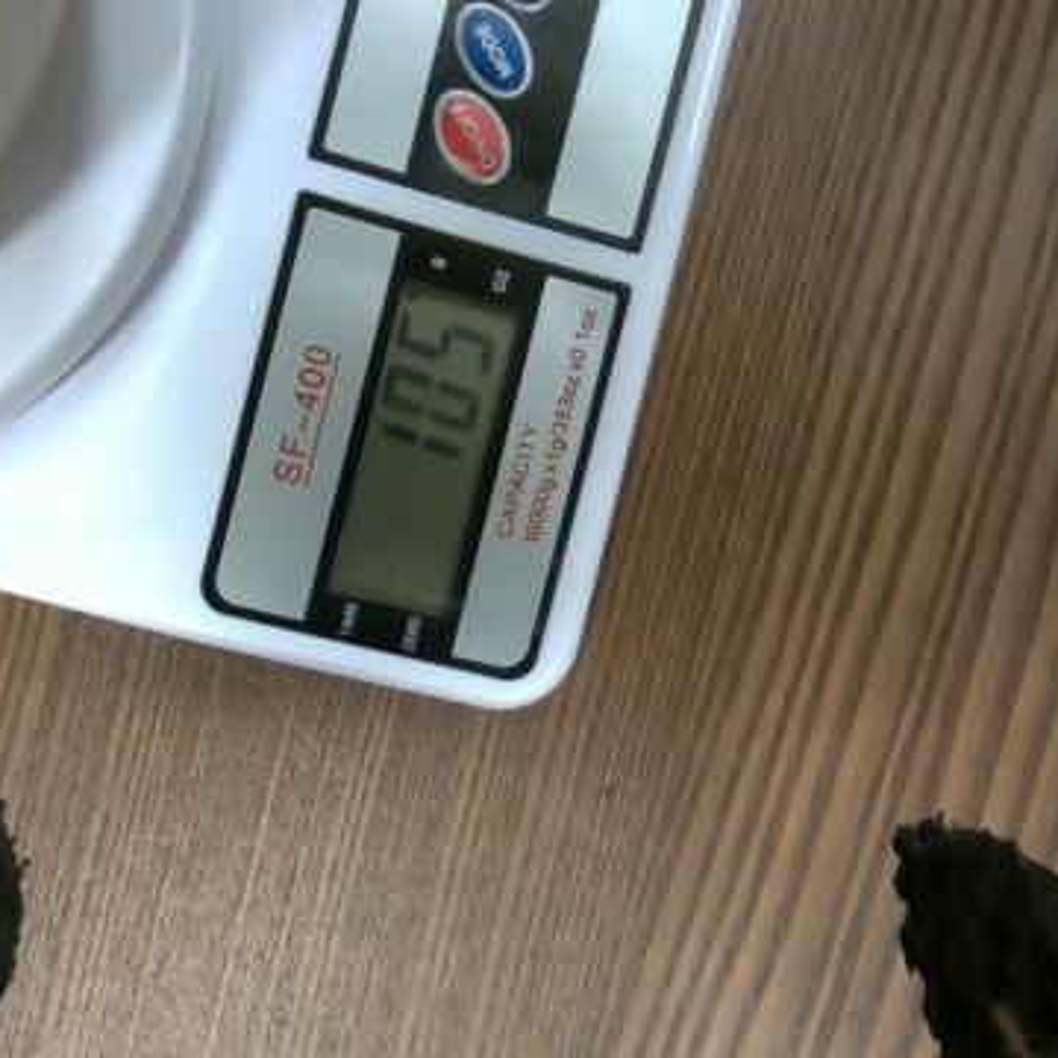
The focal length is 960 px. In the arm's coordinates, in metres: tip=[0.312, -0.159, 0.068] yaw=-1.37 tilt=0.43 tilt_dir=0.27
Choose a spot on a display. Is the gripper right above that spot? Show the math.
Display: pixel (439, 398)
Spot straight below the gripper: (494, 705)
Error right in the image ≈ -0.008 m
Error up in the image ≈ 0.054 m
Image right, in the arm's axes = (cos(yaw), sin(yaw)) = (cos(-1.37), sin(-1.37)) = (0.199, -0.980)
Image up, in the arm's axes = (-sin(yaw), cos(yaw)) = (0.980, 0.199)
Move = error right × image right + error up × image up = -0.008 × (0.199, -0.980) + 0.054 × (0.980, 0.199) = (0.051, 0.019) m
New position = tip + move = (0.312, -0.159) + (0.051, 0.019) = (0.363, -0.140) m
Distance to move = √(0.051² + 0.019²) = 0.054 m
Lined up (within 0.02 m)? 0.054 ≥ 0.02, so no
